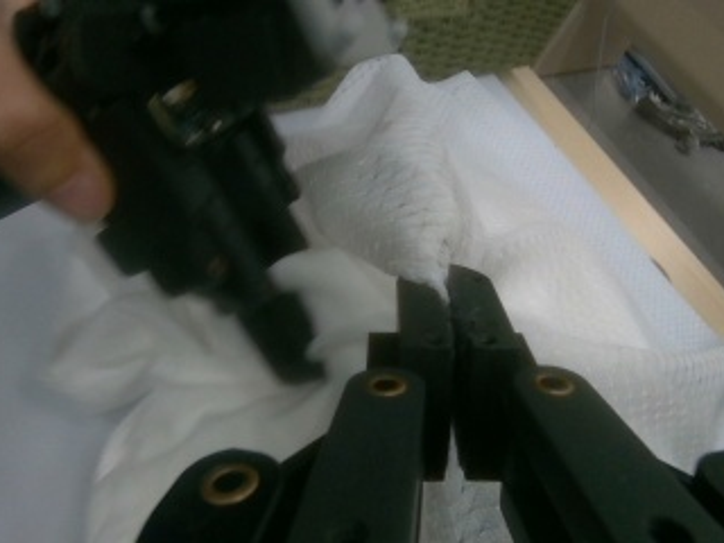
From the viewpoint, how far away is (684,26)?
1.409 m

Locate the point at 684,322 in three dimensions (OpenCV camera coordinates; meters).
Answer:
(0.266, 0.042, 0.388)

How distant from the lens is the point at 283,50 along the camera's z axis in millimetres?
121

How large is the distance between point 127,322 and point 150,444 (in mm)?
56

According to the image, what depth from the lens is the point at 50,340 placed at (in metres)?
0.251

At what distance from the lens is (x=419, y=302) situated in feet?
0.309

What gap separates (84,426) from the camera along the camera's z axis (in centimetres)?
23.7

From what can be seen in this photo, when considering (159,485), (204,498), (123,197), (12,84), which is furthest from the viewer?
(159,485)

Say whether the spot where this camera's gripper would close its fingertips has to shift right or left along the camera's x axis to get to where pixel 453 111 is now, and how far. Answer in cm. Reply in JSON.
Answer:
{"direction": "right", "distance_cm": 6.5}

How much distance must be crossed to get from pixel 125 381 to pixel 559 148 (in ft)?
1.343

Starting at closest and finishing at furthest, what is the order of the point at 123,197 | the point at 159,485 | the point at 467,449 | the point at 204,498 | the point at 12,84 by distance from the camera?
the point at 204,498 < the point at 467,449 < the point at 12,84 < the point at 123,197 < the point at 159,485

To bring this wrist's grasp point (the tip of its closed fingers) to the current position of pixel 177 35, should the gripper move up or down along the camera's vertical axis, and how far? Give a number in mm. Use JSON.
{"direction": "up", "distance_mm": 64}

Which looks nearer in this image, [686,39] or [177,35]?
[177,35]

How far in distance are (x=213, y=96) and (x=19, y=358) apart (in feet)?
0.621

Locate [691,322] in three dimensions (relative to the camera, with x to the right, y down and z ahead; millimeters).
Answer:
(273, 42, 390)

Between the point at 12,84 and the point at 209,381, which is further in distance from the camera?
the point at 209,381

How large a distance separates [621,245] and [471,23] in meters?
0.224

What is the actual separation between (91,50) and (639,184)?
6.271 feet

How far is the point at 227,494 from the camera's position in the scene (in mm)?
55

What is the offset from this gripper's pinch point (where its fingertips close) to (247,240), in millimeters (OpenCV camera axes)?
(-53, -16, 52)

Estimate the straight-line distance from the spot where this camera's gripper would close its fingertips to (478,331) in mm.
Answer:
32

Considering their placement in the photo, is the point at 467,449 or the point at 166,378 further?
the point at 166,378

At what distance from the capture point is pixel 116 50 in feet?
0.399

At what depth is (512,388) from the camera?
6.8 cm

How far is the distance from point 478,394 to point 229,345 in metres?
0.169

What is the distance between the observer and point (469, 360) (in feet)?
0.253

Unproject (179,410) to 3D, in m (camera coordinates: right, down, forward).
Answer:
(-0.080, 0.062, 0.223)
